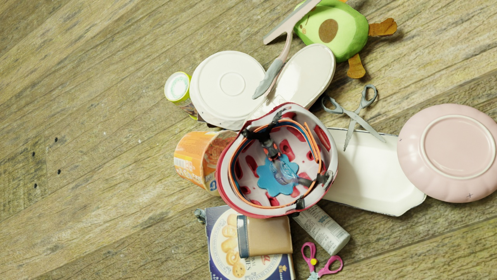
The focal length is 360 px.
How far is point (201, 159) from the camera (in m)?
0.776
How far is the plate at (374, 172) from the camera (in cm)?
74.6
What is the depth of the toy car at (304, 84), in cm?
85.0
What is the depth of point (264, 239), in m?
0.739
